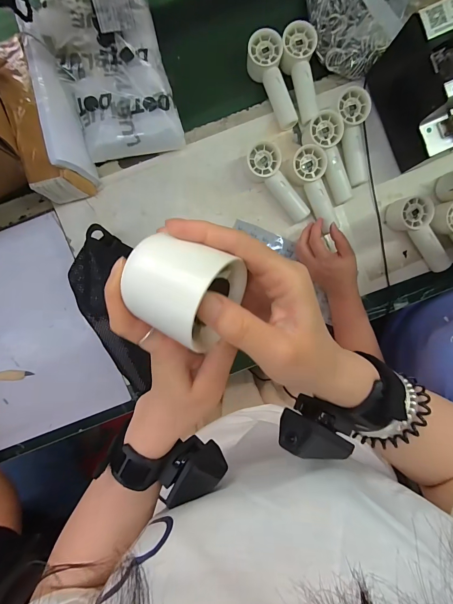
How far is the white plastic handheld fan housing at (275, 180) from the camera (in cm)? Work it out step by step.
Opposite edges: (256, 144), (297, 223)
Actual size ≈ 15.7 cm
Size in the image = √((297 - 256)² + (223 - 144)²) = 89 px
Focal length ≈ 300 px
Distance = focal length × actual size / size in the image = 300 × 15.7 / 89 = 52.9 cm
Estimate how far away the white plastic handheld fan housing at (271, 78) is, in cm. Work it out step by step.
Opposite edges: (262, 28), (282, 130)
Actual size ≈ 18.3 cm
Size in the image = √((282 - 262)² + (130 - 28)²) = 104 px
Distance = focal length × actual size / size in the image = 300 × 18.3 / 104 = 52.8 cm
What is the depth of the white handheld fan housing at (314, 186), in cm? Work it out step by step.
Opposite edges: (308, 144), (325, 233)
Actual size ≈ 16.0 cm
Size in the image = √((325 - 308)² + (233 - 144)²) = 91 px
Distance = focal length × actual size / size in the image = 300 × 16.0 / 91 = 52.7 cm
